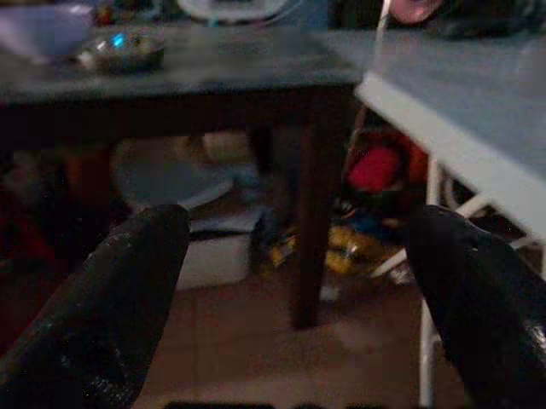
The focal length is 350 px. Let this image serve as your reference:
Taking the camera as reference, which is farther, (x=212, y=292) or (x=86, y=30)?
(x=212, y=292)

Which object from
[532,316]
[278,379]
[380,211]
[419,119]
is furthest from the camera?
[380,211]

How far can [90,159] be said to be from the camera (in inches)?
38.42

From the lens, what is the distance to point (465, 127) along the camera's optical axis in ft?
1.162

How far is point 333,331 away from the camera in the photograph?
92.8cm

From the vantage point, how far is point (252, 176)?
1.019 metres

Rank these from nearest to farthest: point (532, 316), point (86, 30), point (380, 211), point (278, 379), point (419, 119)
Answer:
1. point (532, 316)
2. point (419, 119)
3. point (86, 30)
4. point (278, 379)
5. point (380, 211)

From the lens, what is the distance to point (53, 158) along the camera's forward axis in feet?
3.185

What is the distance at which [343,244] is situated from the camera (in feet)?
3.079

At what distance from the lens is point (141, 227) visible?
0.080m

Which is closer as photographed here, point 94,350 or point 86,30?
point 94,350

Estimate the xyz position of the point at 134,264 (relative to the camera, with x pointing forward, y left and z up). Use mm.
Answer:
(70, 29, -12)

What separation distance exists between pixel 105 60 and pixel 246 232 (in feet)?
1.843

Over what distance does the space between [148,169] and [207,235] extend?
0.932ft

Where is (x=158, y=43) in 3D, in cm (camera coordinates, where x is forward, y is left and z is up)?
(50.8, 17.5, 23.9)

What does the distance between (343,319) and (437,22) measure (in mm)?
753

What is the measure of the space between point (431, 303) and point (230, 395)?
85.3 cm

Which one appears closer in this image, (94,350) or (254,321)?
(94,350)

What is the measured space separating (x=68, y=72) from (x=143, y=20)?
0.475 meters

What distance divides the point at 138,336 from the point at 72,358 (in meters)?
0.014

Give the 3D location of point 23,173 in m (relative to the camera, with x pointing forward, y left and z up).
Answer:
(0.939, 0.693, 0.085)

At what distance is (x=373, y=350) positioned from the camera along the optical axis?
0.887 meters

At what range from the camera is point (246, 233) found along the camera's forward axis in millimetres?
935
